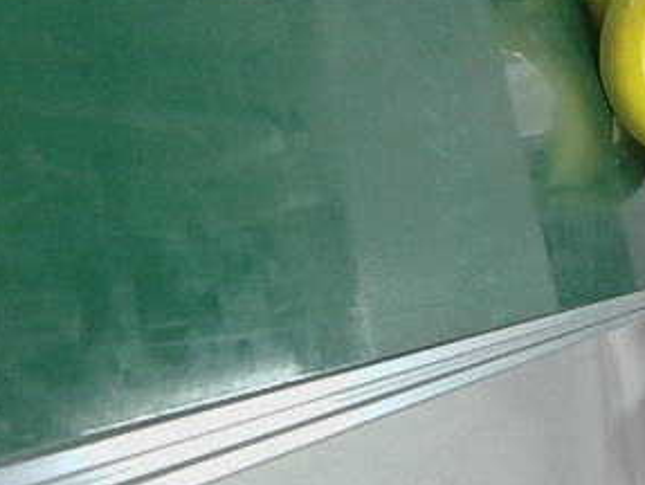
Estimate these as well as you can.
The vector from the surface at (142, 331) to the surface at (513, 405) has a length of 0.80 meters.
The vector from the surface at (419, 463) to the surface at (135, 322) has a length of 0.61 meters.
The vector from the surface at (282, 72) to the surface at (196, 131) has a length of 0.06 meters.
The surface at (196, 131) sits 0.30 meters from the camera.
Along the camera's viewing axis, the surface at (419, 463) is 0.83 meters out.
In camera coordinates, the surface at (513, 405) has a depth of 1.01 meters.
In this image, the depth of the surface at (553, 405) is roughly 1.11 meters.
